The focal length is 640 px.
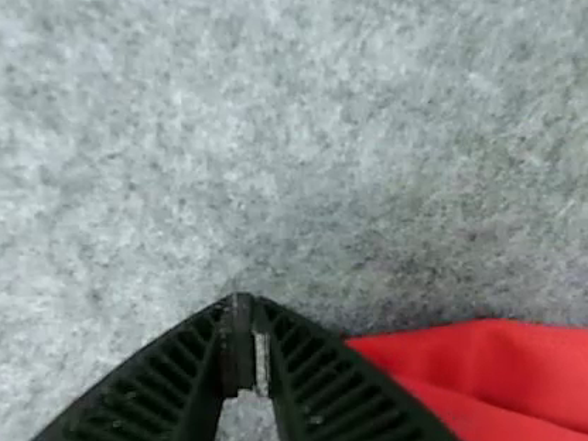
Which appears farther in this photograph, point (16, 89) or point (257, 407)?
point (257, 407)

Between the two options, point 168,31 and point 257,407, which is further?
point 257,407

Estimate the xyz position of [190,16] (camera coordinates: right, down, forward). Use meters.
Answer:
(-0.017, -0.033, 0.102)

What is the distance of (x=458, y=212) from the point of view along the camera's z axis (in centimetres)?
11.8

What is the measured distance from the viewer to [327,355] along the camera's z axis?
0.344ft

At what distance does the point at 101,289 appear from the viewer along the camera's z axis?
4.51 inches

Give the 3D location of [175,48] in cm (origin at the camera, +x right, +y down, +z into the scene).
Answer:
(-1.9, -2.8, 10.3)

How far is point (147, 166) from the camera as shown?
109 millimetres

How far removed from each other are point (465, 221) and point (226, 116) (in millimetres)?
47

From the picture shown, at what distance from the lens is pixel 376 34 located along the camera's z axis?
4.18 inches

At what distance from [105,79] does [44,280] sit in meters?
0.037

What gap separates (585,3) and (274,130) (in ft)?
0.184

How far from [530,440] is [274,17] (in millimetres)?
92

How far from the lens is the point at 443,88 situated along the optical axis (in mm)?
110

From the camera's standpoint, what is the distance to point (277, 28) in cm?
10.4

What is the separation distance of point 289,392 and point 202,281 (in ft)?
0.095

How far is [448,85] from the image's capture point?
0.361 feet

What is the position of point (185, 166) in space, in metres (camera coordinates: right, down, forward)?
(-0.019, -0.009, 0.109)

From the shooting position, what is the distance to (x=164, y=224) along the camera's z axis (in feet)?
0.368

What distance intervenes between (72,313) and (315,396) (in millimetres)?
48
